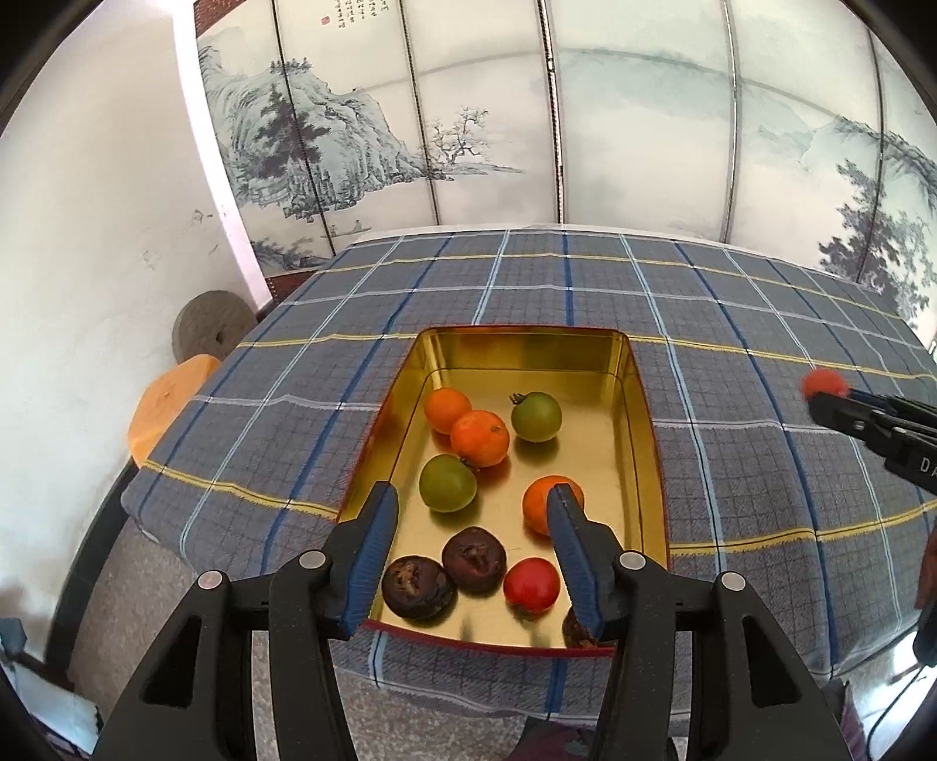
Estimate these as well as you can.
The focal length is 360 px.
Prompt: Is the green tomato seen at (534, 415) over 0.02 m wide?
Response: Yep.

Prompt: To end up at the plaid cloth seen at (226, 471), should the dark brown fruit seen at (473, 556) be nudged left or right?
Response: left

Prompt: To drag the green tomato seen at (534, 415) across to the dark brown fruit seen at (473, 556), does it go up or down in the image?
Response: down

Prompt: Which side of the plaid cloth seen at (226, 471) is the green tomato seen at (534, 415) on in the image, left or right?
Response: right

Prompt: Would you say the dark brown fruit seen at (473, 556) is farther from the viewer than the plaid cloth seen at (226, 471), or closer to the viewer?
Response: closer

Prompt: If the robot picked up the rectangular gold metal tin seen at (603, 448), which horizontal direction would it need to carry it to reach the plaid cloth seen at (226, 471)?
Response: left

